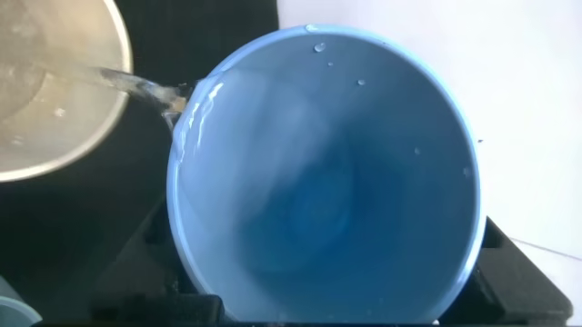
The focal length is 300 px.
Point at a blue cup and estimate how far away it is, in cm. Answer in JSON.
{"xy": [328, 218], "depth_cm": 12.4}
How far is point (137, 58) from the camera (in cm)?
21.8
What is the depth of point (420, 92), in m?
0.083
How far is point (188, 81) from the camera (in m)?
0.260
